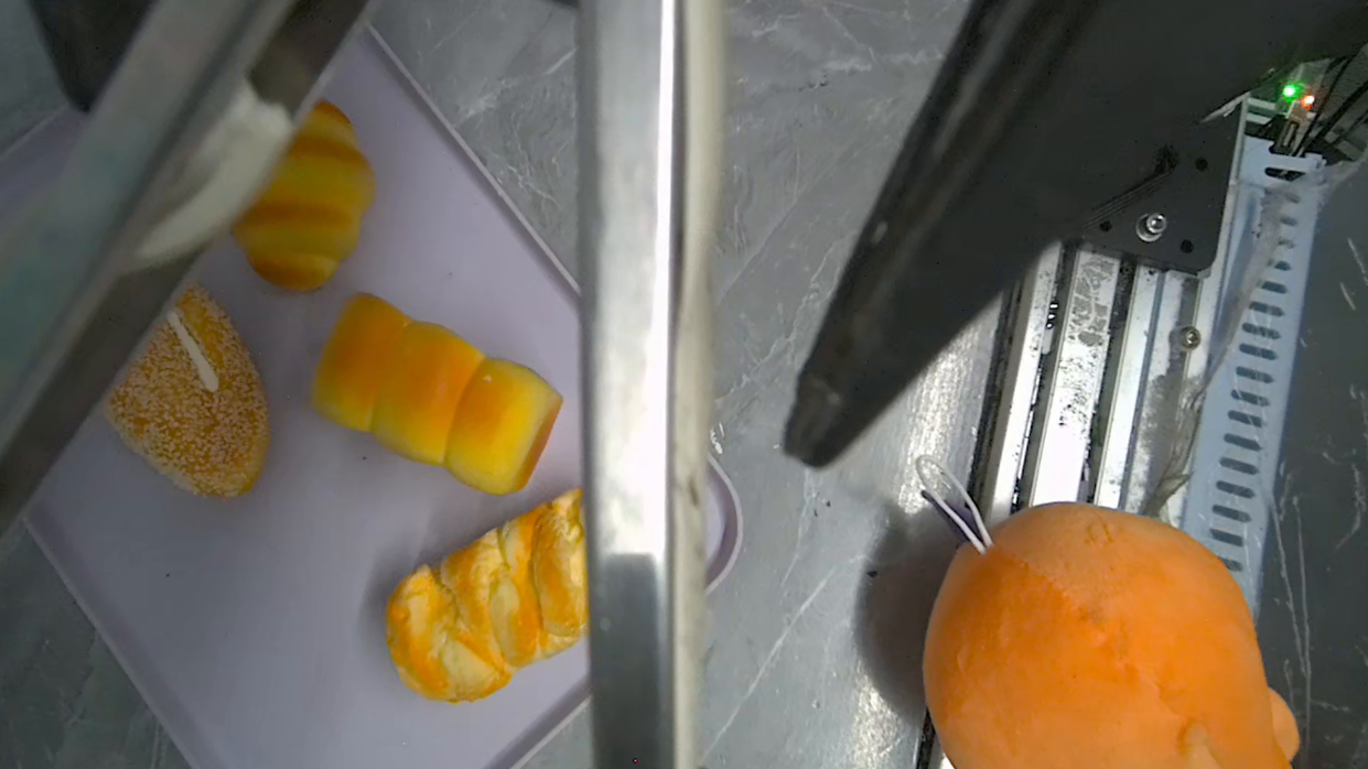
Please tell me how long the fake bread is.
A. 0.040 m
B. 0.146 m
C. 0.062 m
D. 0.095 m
D
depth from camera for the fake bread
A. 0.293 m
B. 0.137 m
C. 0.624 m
A
